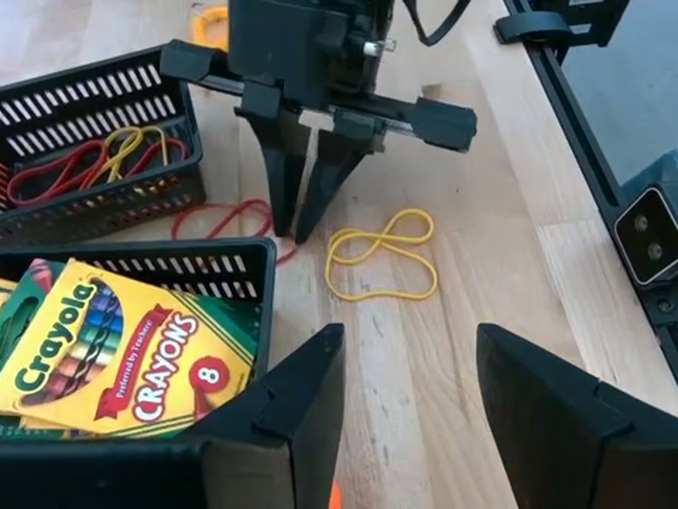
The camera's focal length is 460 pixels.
How much distance separates the camera from the black crayon tray near x=123, y=269?
a: 363 millimetres
b: 246 millimetres
c: 167 millimetres
b

Is it more than 300 millimetres from the camera to the spot at pixel x=500, y=321?
a: Yes
b: No
b

I need the actual distance from the spot at pixel x=236, y=277 to the counter near x=462, y=311, not the on-screen one.
a: 127 millimetres
b: 65 millimetres
c: 33 millimetres
a

